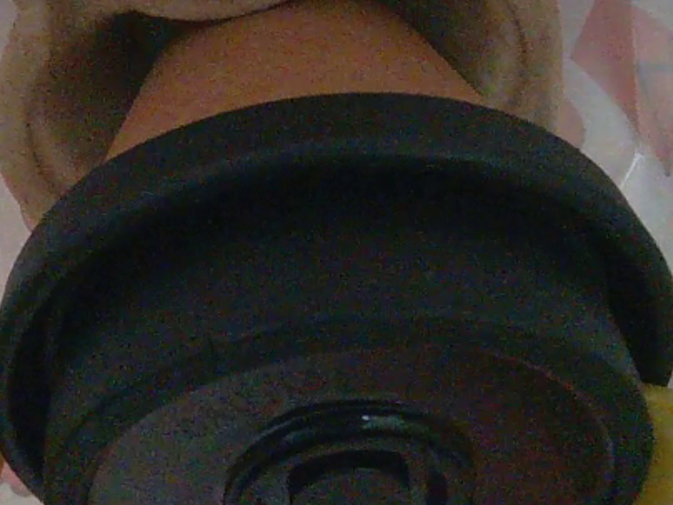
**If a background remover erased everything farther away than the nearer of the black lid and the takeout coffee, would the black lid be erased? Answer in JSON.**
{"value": "no"}

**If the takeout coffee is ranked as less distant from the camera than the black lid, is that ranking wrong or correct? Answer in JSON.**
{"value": "wrong"}

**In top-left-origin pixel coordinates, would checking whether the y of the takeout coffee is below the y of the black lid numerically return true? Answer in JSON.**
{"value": "yes"}

